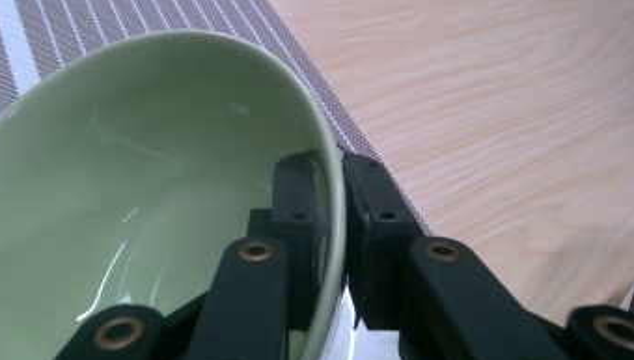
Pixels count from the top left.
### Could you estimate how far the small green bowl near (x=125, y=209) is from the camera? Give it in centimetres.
The small green bowl near (x=125, y=209) sits about 14.5 centimetres away.

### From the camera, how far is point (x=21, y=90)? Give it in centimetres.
Roughly 18.8 centimetres from the viewpoint.

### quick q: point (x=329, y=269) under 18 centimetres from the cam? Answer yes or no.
Yes.

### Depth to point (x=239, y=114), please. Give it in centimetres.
That's 11.8 centimetres.

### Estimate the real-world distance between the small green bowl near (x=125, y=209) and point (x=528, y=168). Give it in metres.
Approximately 0.239 metres.

